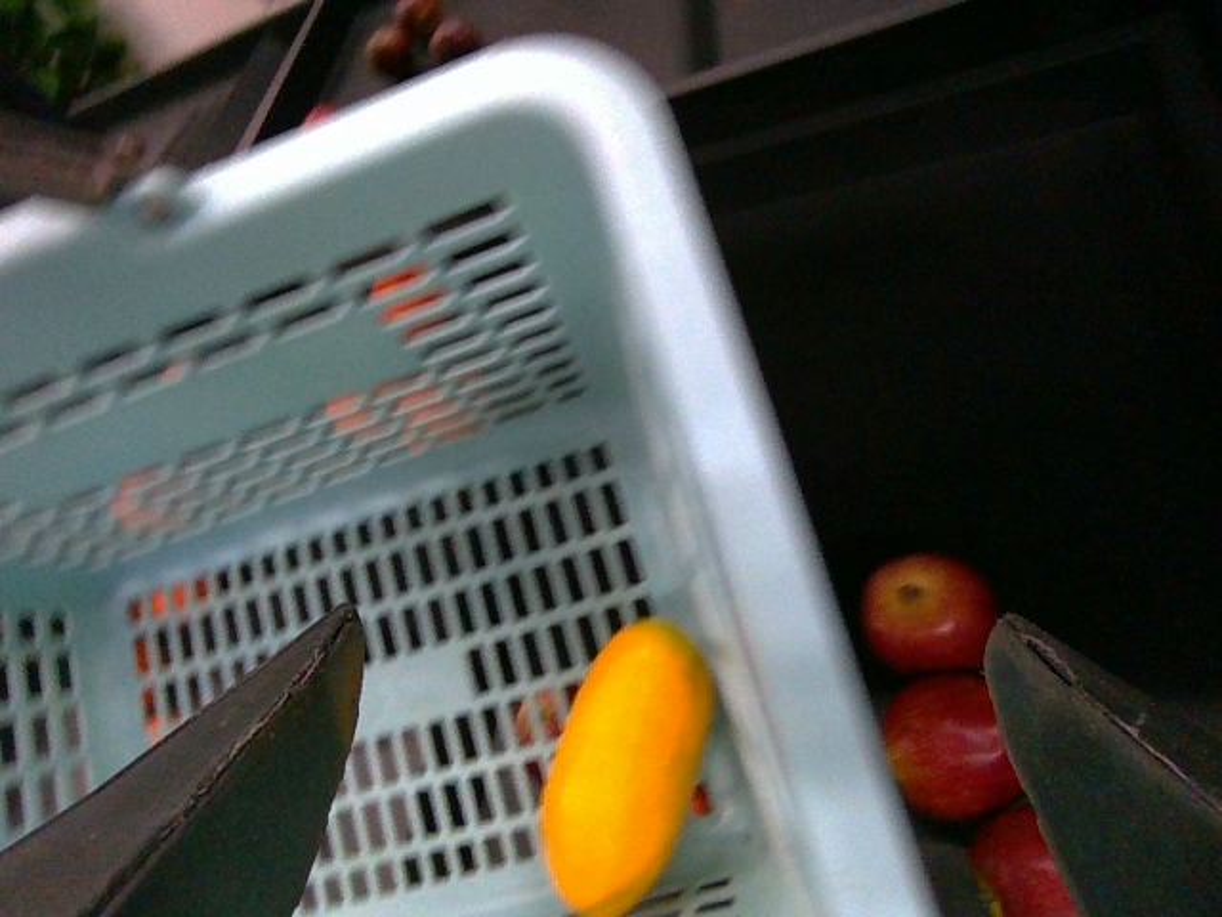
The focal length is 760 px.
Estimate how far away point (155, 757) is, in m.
0.069
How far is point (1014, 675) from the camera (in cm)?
9.4
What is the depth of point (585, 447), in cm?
36.8
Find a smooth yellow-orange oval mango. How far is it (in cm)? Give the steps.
Pixel: (617, 793)
Edges: (557, 747), (692, 791)
Size in the image = √((692 − 557)² + (791 − 747)²) = 142 px
Real size ≈ 5.5 cm
Distance from the camera = focal length × real size ÷ size in the image = 760 × 5.5 ÷ 142 = 29.4 cm
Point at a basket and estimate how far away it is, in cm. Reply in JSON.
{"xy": [417, 367], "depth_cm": 28.1}
